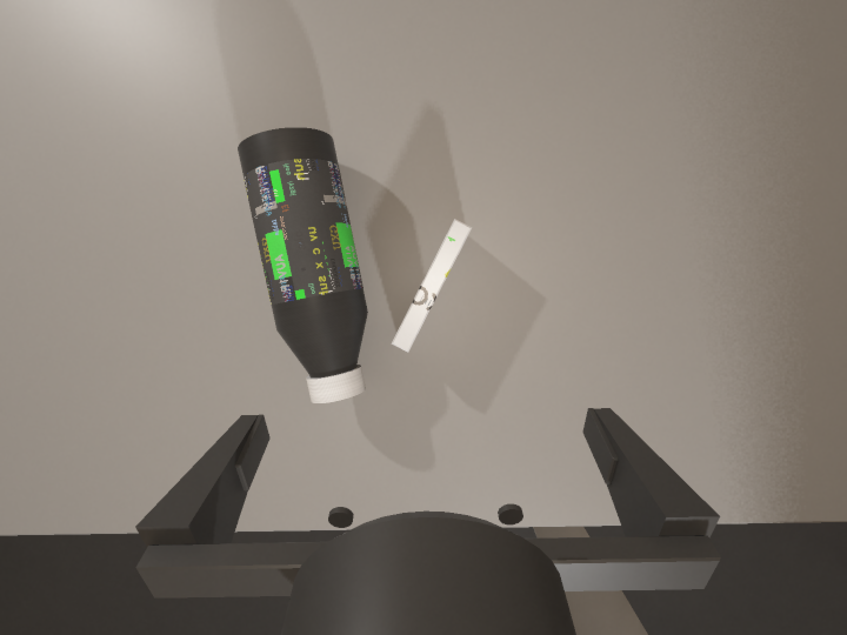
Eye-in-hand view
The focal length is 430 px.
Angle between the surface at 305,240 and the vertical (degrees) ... 76°
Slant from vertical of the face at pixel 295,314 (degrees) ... 75°
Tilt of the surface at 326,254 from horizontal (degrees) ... 35°
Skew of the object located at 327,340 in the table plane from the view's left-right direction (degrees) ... 79°
